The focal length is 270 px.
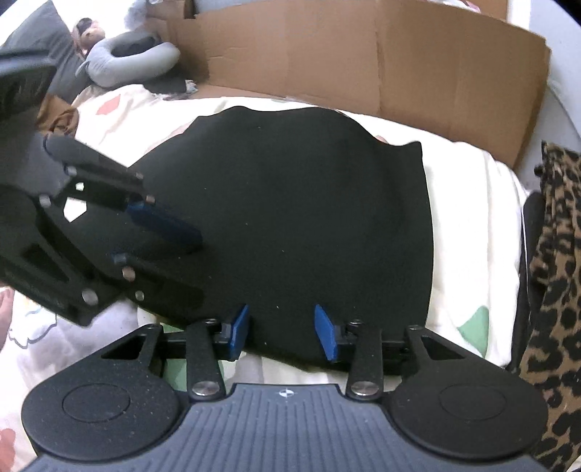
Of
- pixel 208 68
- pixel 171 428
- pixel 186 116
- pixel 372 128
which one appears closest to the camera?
pixel 171 428

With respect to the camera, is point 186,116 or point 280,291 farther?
point 186,116

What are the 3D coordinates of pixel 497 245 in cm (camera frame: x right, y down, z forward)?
(19.5, 0.1, 19.5)

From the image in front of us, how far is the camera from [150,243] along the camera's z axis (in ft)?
0.667

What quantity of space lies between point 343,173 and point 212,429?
22.1cm

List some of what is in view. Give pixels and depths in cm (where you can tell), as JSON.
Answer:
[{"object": "cardboard sheet", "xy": [363, 55], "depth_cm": 32.5}, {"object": "leopard-print cloth", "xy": [556, 254]}, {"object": "pale bed sheet", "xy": [472, 236], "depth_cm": 20.2}, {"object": "black garment", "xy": [291, 218], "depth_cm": 20.9}]

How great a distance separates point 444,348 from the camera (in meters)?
0.069

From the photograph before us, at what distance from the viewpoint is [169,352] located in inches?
3.03

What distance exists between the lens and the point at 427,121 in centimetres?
33.7

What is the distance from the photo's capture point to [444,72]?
25.9 cm

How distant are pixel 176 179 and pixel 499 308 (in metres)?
0.322

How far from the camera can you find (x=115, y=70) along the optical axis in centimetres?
46.6

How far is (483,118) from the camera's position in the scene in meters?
0.266

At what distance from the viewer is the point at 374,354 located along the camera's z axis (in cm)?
7.3

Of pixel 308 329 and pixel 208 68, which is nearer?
pixel 308 329

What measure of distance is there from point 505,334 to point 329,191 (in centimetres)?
18.8

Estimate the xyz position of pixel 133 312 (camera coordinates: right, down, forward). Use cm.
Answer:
(-11.7, 5.1, 17.4)

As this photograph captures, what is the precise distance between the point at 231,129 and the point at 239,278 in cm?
19.2
